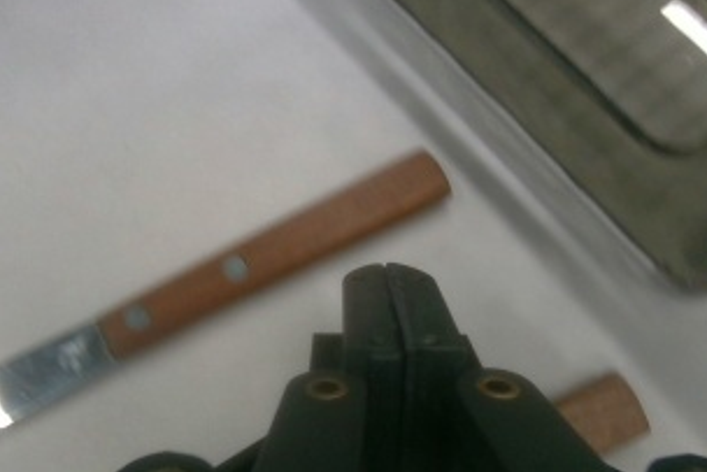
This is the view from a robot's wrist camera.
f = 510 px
Question: Give an estimate of the overall length of the knife handle located at (x=405, y=187). Round it. Write numbers in words.
Answer: ten centimetres

Question: Is the knife handle located at (x=405, y=187) more than 3 centimetres wide, edge to edge?
Answer: nope

